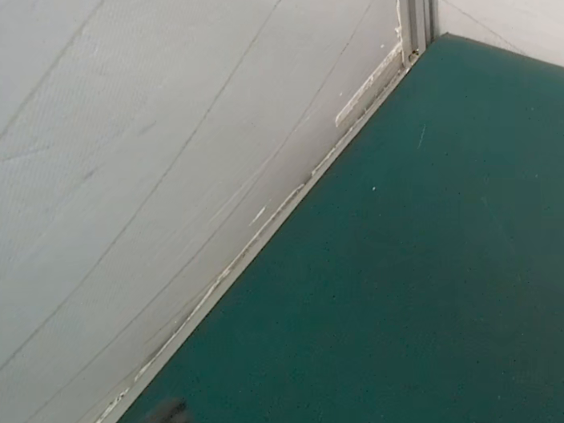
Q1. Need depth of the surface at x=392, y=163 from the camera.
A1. 17.0 in

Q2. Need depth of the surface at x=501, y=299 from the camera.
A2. 13.2 in

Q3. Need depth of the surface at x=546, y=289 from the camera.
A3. 13.0 in

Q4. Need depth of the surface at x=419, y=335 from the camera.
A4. 13.4 in

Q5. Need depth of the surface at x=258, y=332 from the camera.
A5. 14.7 in

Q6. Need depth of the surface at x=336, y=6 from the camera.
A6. 17.5 in

